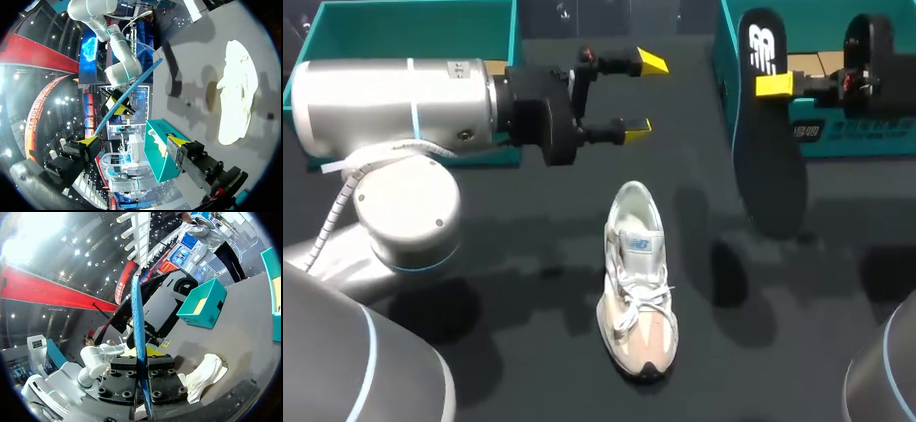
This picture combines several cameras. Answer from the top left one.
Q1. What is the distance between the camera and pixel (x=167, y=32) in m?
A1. Around 1.62 m.

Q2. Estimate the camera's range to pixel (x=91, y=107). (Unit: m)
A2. Around 5.52 m.

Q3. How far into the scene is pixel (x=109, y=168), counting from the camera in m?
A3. Around 4.63 m.

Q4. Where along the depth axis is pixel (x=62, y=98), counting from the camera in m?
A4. Around 3.74 m.

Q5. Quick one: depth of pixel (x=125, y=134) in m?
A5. Around 6.26 m.

